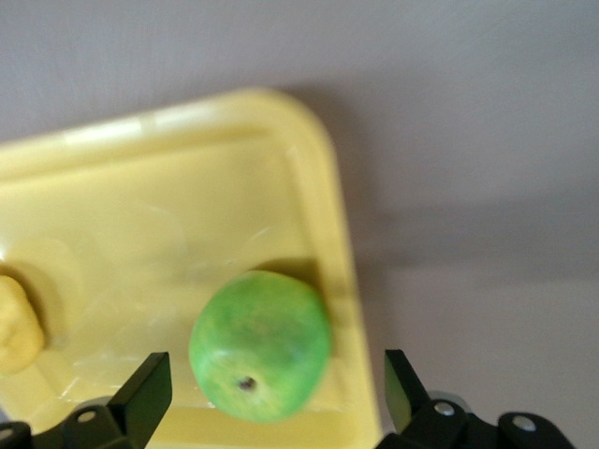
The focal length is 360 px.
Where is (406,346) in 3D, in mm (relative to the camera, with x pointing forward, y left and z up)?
(240, -70, -80)

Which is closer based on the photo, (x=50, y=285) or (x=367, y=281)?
(x=367, y=281)

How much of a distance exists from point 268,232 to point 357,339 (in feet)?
0.263

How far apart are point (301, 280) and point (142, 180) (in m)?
0.114

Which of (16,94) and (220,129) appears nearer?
(220,129)

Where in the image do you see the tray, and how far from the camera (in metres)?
[140, 215], 0.230 metres

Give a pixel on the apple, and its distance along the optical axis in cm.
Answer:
[260, 347], 17.6 cm

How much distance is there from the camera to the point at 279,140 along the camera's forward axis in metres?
0.188

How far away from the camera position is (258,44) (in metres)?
0.175

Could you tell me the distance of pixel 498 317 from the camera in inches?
8.56

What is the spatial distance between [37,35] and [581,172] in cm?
28.9

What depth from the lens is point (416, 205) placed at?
7.71 inches

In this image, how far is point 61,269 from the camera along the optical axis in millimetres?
266

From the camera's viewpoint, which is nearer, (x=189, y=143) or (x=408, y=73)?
(x=408, y=73)

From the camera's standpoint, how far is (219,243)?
0.228 metres

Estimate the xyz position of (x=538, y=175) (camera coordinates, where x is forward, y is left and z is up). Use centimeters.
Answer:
(17.7, -11.7, 2.5)

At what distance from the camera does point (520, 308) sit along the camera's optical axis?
0.694ft

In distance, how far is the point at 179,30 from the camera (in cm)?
17.9
